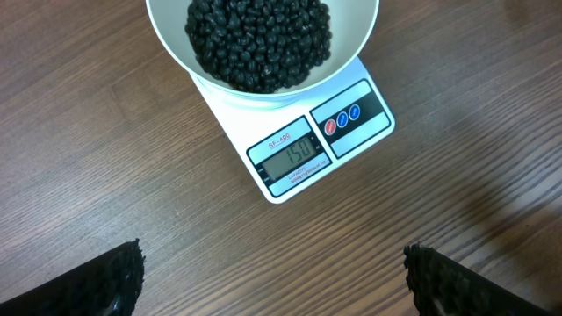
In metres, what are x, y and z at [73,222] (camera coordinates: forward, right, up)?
(0.279, -0.207, -0.063)

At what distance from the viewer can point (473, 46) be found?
317mm

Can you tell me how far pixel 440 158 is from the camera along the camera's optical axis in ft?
1.004

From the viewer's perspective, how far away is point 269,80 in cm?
24.7

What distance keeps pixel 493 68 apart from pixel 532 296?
0.250 meters

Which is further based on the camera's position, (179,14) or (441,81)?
(441,81)

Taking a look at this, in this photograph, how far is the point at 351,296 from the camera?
0.291 meters

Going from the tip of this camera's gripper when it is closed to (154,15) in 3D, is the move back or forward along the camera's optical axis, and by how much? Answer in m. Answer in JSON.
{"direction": "forward", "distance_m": 0.101}

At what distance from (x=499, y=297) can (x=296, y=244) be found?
9.37 inches

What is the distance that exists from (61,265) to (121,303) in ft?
0.861

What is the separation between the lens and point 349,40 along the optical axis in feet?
0.754

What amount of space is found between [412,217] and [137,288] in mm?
279

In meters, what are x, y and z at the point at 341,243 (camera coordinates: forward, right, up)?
(0.294, 0.061, -0.087)

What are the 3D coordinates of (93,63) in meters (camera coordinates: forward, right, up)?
(0.293, -0.195, 0.099)

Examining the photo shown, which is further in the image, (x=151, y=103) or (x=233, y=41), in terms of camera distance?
(x=151, y=103)

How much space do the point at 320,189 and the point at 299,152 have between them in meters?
0.047

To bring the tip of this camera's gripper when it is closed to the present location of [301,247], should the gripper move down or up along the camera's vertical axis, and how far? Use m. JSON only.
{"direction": "down", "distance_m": 0.057}

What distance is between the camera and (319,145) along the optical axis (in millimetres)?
281

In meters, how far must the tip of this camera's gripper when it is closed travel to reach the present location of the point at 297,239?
0.203

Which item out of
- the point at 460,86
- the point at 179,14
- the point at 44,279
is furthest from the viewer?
the point at 460,86

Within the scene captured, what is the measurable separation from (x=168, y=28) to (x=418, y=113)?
257 millimetres

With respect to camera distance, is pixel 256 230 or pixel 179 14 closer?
pixel 179 14

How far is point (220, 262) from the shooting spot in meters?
0.285

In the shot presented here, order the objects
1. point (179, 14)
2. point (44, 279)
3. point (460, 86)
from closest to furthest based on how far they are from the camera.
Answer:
point (179, 14)
point (44, 279)
point (460, 86)

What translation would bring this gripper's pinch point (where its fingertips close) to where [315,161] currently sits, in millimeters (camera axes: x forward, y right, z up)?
(185, 34, 31)

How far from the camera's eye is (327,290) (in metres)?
0.290

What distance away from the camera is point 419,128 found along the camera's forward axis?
1.007 ft
